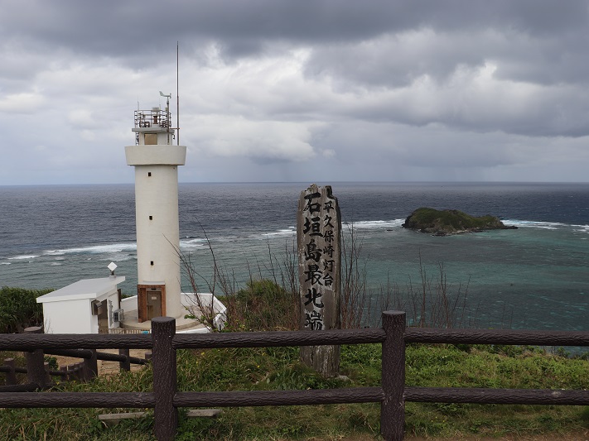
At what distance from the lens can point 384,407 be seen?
13.1 ft

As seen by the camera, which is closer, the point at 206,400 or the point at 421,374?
the point at 206,400

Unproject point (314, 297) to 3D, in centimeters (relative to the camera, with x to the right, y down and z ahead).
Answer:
(21, 83, 551)

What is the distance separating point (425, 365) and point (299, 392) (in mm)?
3242

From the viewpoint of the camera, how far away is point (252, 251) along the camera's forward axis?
41.1 metres

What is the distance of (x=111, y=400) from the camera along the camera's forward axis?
12.7ft

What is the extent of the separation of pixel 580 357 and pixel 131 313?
1426 centimetres

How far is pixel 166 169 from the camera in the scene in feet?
56.2

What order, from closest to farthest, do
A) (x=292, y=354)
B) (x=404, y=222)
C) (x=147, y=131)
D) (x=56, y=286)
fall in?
(x=292, y=354), (x=147, y=131), (x=56, y=286), (x=404, y=222)

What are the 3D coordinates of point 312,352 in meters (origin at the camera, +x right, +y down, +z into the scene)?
(0.20, 1.43, 5.51)

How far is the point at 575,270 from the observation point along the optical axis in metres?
33.9

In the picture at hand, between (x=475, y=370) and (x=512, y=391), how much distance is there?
2.44 m

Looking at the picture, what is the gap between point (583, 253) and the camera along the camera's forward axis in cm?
4103

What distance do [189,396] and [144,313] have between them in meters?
14.3

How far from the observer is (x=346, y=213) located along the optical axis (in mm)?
78652

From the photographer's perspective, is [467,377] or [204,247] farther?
[204,247]

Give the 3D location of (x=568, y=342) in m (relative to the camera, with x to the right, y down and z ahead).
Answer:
(2.14, 0.95, 4.00)

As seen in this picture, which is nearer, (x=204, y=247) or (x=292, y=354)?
(x=292, y=354)

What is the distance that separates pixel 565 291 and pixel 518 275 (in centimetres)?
446

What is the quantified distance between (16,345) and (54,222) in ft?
263

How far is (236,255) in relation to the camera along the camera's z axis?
3967 cm

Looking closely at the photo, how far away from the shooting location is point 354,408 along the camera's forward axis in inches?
180

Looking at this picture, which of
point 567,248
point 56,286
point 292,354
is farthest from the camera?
point 567,248
